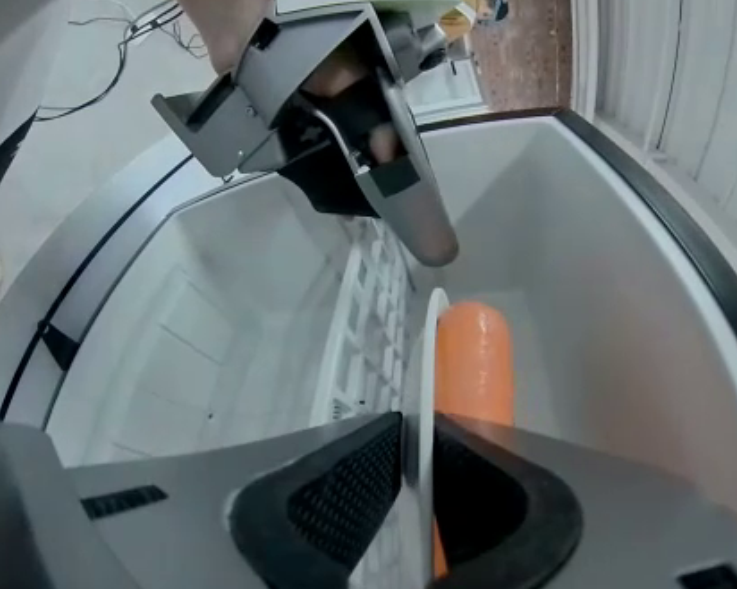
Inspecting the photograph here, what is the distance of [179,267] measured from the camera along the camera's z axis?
305mm

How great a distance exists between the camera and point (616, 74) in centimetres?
135.5

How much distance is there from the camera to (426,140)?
0.620ft

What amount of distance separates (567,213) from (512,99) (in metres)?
2.887

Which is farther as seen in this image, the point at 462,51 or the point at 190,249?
the point at 462,51

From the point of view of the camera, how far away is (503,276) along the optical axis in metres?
0.282

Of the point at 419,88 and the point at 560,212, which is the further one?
the point at 419,88

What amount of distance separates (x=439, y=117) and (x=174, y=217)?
5.760 feet

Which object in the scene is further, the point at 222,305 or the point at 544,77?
the point at 544,77

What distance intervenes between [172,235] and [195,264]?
1.80 inches

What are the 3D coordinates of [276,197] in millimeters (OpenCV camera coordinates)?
(-91, -92, 248)

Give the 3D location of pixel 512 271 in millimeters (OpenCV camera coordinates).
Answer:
(161, -25, 273)

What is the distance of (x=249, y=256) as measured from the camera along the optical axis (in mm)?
313

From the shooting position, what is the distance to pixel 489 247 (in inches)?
10.20

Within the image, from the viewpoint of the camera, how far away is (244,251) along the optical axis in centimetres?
30.8

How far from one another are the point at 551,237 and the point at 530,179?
0.055 meters

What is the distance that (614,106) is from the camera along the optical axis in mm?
1570

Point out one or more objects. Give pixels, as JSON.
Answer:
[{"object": "white plate", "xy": [423, 364]}, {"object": "white wire shelf", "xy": [367, 312]}]
